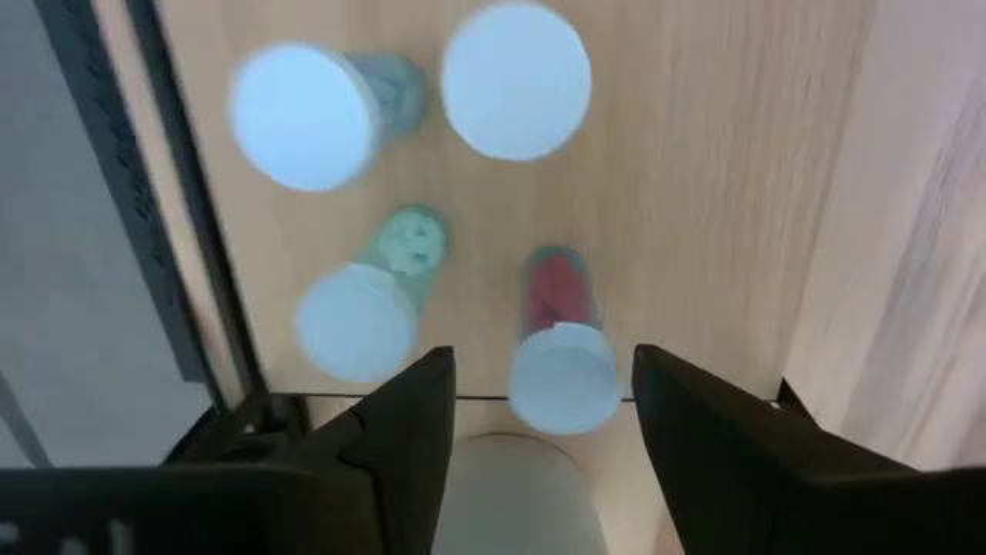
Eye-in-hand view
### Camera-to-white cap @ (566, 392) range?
about 115 mm

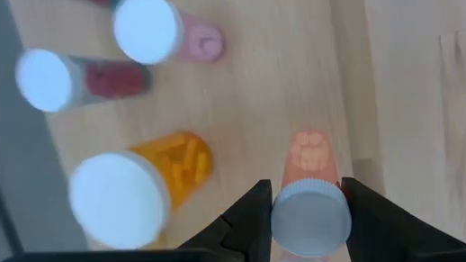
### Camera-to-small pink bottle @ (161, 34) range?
about 110 mm

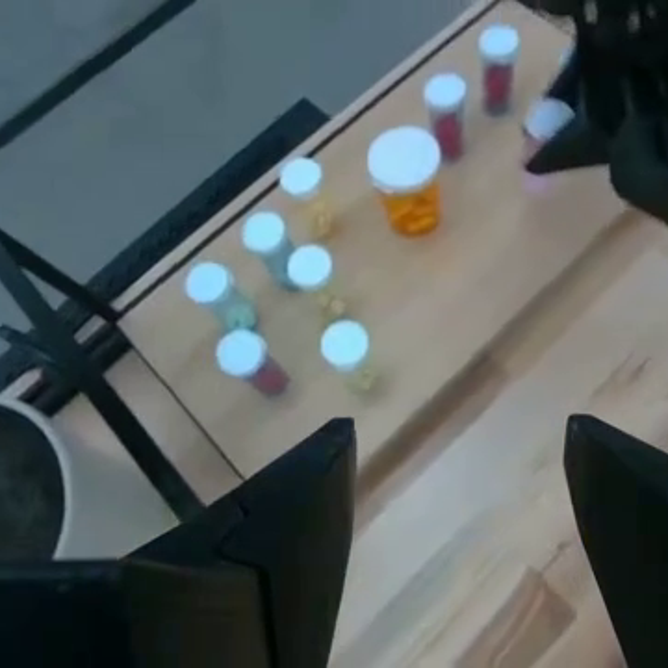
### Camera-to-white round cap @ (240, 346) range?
about 339 mm

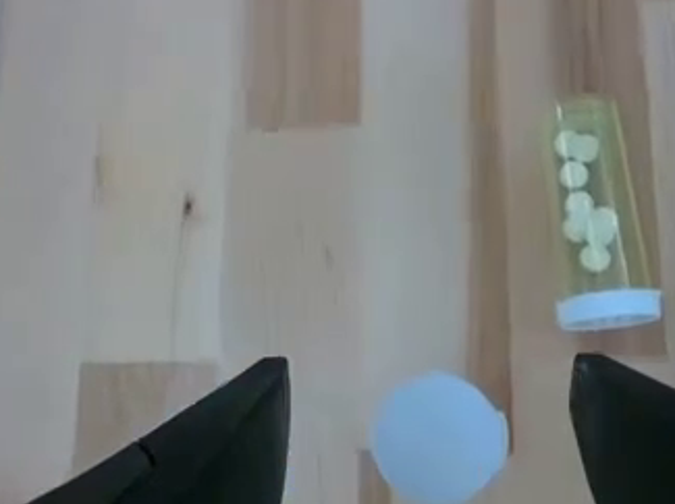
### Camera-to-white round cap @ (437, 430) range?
about 132 mm

